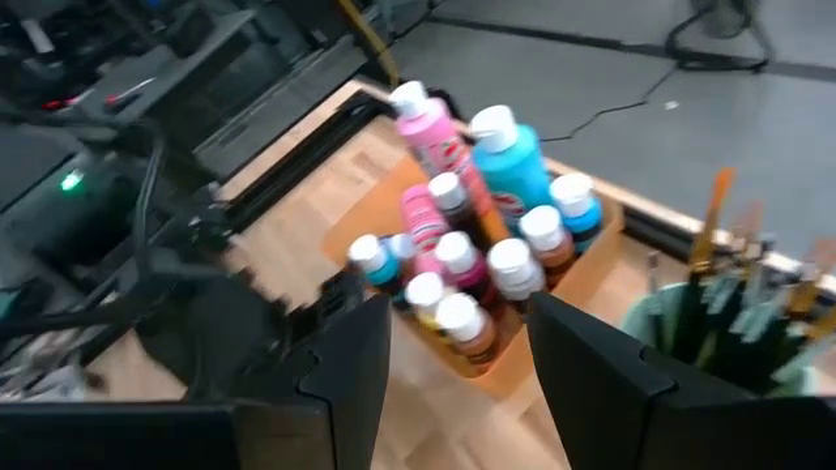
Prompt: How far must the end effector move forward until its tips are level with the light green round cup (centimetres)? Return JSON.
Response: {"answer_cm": 6.1}

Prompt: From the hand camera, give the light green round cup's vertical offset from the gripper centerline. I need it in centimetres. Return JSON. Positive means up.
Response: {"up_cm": -7.8}

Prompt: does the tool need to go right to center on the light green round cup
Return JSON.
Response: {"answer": true}

